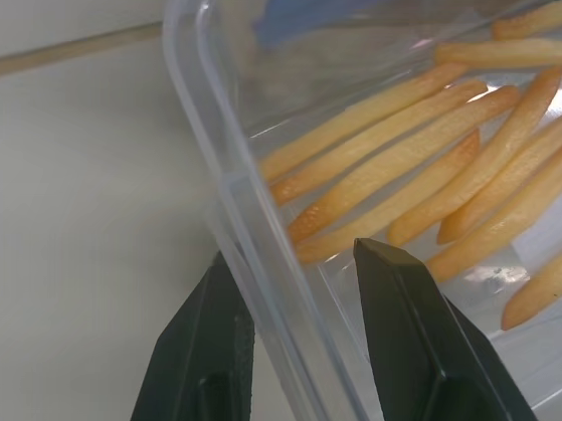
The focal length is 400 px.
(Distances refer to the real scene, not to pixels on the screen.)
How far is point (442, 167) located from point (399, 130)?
1.7 cm

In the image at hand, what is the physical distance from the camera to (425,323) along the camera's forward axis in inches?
2.53

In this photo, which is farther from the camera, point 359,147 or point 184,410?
point 359,147

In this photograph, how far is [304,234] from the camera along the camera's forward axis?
0.110 metres

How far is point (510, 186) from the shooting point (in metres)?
0.115

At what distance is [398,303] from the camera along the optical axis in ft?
0.230

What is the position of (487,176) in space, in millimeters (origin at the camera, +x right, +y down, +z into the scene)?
(60, -10, 114)

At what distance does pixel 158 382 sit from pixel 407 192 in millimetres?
84

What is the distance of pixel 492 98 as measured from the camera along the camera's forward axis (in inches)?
4.71

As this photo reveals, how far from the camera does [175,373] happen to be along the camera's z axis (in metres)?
0.060

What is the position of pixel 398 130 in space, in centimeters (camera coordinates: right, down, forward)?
(3.4, -2.4, 11.6)

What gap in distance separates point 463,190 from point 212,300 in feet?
0.263

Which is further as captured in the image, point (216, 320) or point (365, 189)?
point (365, 189)

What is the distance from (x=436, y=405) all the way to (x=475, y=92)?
0.317ft

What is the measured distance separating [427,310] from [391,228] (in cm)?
5.0

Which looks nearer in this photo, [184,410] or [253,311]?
[184,410]

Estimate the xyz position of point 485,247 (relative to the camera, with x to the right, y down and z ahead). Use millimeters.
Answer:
(59, 11, 114)

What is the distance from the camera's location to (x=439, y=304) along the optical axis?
2.65 inches

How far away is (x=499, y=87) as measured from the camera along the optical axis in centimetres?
12.6

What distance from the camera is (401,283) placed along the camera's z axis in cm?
7.1
